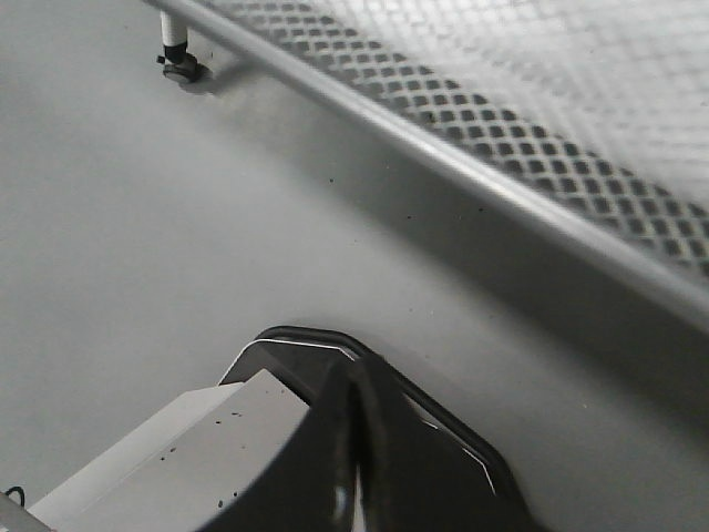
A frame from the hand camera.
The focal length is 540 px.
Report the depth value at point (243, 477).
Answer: Roughly 0.576 m.
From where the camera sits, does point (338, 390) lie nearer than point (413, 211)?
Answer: Yes.
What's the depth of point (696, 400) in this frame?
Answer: Roughly 0.800 m.
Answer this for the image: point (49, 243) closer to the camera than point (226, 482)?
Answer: No.
